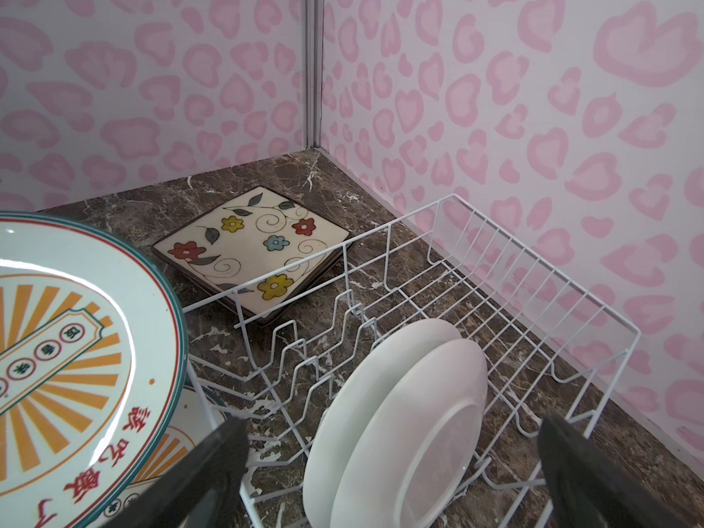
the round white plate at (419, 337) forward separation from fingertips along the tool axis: 5.2 inches
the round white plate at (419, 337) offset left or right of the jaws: Right 0.8 inches
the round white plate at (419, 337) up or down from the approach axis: Down
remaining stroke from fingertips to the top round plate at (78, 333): 4.0 inches
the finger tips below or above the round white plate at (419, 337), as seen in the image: Below
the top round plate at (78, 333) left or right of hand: Left
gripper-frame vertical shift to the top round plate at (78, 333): Down 1.8 inches
